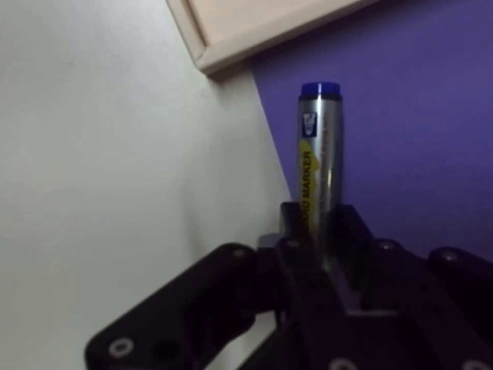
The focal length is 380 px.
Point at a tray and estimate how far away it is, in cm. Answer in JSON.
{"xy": [239, 47], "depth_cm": 15.9}
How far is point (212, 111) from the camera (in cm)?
19.0
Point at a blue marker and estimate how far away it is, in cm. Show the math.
Position in the image: (321, 144)
Edges: (320, 82), (320, 255)
Apparent size = 255 - 82 = 173 px
True size ≈ 7.6 cm
Depth = focal length · true size / apparent size = 380 · 7.6 / 173 = 16.7 cm
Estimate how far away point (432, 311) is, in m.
0.088
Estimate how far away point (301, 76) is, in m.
0.185
